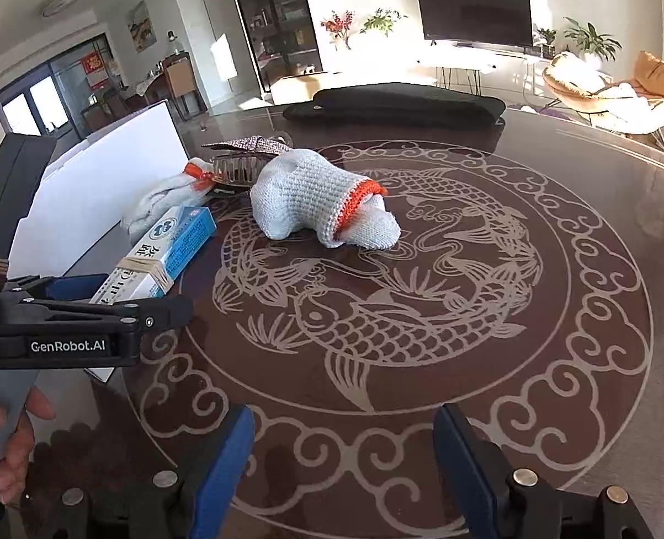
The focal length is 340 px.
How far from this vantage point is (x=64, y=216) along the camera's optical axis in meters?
0.28

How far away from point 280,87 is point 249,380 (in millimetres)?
3370

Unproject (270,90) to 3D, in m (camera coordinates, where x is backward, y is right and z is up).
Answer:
(-3.188, -0.639, 1.912)

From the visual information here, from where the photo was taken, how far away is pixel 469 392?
12.4 cm

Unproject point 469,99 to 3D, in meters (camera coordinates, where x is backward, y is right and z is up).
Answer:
(-0.346, 0.158, 0.209)

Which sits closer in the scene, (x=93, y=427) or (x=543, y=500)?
(x=543, y=500)

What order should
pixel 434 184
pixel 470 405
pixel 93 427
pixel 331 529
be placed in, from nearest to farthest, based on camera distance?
pixel 331 529 < pixel 470 405 < pixel 93 427 < pixel 434 184

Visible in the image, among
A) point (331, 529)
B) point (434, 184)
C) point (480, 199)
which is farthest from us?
point (434, 184)

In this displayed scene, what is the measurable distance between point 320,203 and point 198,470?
0.503 feet

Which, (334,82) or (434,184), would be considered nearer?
(434,184)

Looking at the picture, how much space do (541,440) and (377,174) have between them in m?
0.23

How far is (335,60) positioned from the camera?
270.9 centimetres

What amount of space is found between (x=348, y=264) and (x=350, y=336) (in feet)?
0.17

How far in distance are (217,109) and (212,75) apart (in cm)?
70.5

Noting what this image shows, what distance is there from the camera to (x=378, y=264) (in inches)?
7.61

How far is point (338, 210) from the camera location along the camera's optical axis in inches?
7.24

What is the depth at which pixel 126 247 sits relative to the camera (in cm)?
29.1

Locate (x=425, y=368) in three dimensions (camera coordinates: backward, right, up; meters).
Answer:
(-0.138, 0.040, -0.042)

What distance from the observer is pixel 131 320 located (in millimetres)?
132

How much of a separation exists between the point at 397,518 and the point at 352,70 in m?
3.20

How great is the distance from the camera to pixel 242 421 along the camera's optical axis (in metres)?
0.10

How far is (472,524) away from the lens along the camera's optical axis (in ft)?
0.20

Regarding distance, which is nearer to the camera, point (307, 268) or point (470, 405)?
point (470, 405)
